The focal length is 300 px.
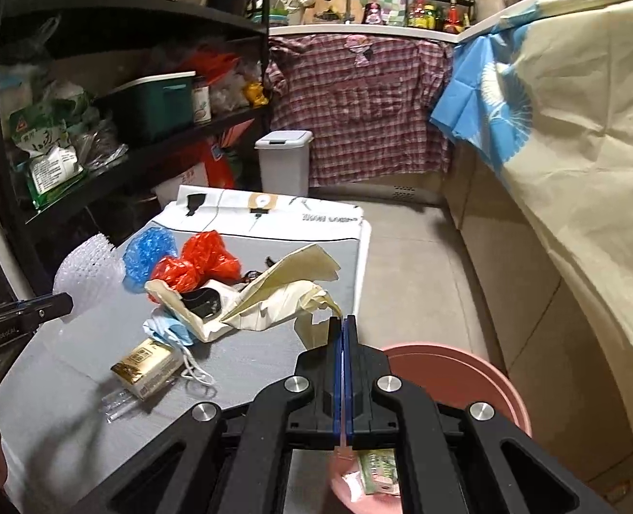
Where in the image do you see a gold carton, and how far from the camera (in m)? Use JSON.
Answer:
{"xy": [146, 368], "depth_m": 0.245}

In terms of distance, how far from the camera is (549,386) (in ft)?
1.047

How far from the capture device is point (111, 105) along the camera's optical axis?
0.530 meters

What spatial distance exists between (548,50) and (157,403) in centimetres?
69.0

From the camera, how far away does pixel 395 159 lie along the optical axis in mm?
1207

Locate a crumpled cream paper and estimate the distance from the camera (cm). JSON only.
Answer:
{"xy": [283, 298], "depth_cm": 10.7}

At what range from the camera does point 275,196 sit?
602 millimetres

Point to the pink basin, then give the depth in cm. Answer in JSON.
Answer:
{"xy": [462, 373], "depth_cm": 34.3}

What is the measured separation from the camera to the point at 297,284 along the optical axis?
0.109 meters

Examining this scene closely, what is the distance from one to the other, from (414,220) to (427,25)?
110.2cm

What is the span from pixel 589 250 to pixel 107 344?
1.952 ft

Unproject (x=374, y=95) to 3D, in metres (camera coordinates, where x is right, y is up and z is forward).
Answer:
(0.228, 0.667, 1.082)

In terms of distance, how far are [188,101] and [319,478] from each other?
0.877m

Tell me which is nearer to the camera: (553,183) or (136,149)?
(553,183)

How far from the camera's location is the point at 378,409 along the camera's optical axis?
2.85 inches

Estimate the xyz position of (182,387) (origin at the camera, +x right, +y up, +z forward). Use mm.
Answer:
(-145, -138, 272)

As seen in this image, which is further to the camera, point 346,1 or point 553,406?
point 346,1

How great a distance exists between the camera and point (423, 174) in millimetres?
1258

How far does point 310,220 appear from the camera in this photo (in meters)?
0.555

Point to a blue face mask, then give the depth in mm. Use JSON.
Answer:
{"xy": [170, 329], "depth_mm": 278}

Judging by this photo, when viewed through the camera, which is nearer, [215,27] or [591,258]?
[591,258]

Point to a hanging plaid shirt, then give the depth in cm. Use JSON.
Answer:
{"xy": [361, 102], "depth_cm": 111.0}

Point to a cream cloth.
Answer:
[607, 131]
